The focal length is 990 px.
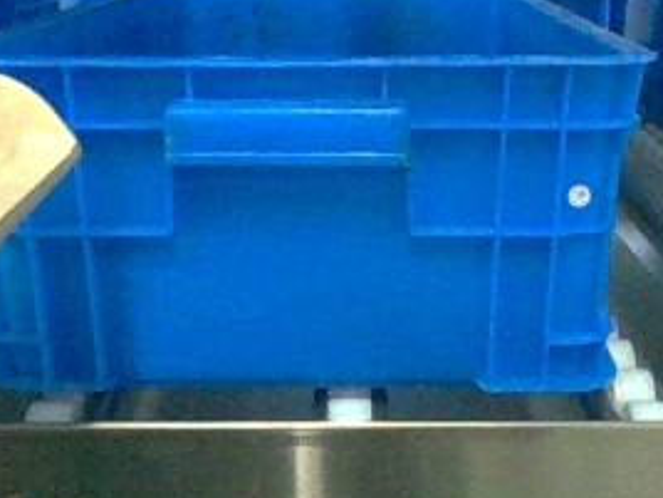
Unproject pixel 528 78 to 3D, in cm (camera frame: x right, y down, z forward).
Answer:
(8.6, -7.4, 43.8)

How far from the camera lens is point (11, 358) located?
49.4 cm

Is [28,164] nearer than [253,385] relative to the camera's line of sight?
Yes

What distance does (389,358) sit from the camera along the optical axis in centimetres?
49.2

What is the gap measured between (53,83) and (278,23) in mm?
442

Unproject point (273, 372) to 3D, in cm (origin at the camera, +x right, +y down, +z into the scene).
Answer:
(-2.9, 6.3, 49.8)

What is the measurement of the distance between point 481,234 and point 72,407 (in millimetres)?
219

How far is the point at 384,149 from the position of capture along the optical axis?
1.425 feet

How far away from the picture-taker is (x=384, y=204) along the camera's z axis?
45.9cm

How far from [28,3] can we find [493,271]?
61.5 centimetres

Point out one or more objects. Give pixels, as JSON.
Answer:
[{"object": "rail", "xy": [530, 491]}]

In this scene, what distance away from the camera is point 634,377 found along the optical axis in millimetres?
505

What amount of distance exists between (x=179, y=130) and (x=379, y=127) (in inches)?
3.40

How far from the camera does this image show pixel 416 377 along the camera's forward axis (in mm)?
496

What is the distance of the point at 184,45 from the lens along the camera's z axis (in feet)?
2.803

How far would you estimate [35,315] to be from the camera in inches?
18.87

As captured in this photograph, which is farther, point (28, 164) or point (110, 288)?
point (110, 288)
